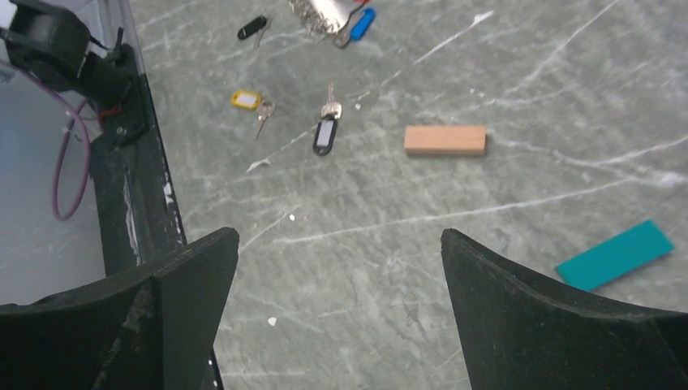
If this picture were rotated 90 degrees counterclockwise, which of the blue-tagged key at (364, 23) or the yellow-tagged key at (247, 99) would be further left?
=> The blue-tagged key
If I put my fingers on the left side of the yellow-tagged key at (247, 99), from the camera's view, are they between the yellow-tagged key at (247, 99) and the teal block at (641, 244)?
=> No
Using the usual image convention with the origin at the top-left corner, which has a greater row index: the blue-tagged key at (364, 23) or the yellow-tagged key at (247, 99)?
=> The yellow-tagged key
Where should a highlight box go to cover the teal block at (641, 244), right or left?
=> Right
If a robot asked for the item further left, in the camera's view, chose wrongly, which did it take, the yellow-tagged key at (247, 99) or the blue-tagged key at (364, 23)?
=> The blue-tagged key
